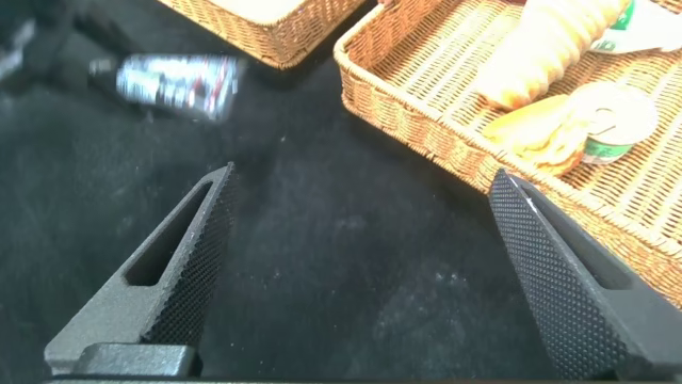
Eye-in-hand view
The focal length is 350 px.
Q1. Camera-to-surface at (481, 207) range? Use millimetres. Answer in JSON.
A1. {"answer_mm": 316}

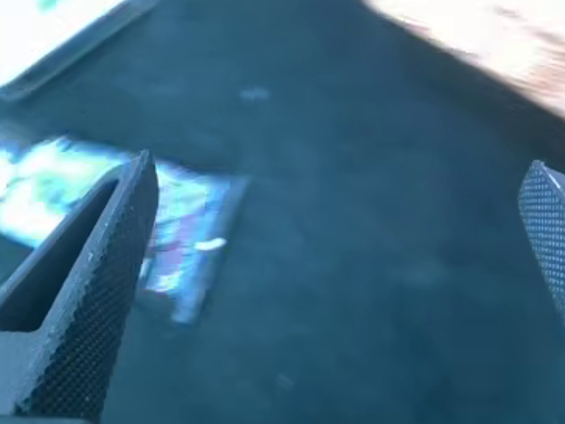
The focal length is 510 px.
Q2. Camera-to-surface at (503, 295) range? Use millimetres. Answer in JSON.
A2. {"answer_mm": 228}

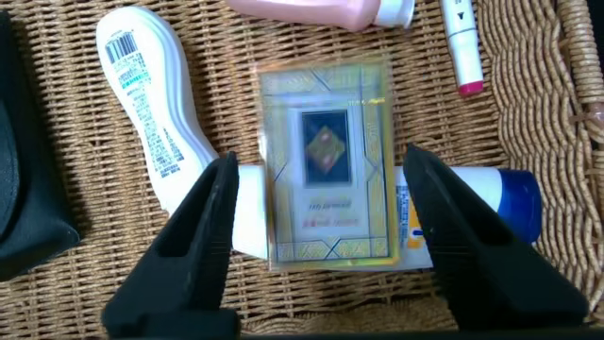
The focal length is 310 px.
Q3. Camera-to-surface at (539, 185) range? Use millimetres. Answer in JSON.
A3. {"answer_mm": 166}

